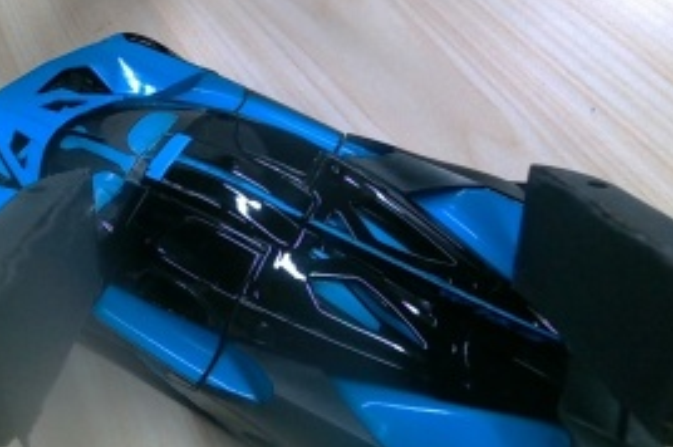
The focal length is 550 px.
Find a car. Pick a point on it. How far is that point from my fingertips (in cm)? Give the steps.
Where the fingertips would meet: at (300, 199), depth: about 11.2 cm
Car: at (307, 300), depth: about 9.2 cm
Ahead = object depth - fingertip depth = 9.2 - 11.2 = -2.0 cm
Right of the fingertips: about 0.0 cm
Down from the fingertips: about 1.6 cm
Total distance = sqrt(ahead^2 + right^2 + down^2) = sqrt((-2.0)^2 + 0.0^2 + 1.6^2) = 2.6 cm
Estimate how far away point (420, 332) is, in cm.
9.2
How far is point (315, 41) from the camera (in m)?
0.17
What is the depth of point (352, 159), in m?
0.11
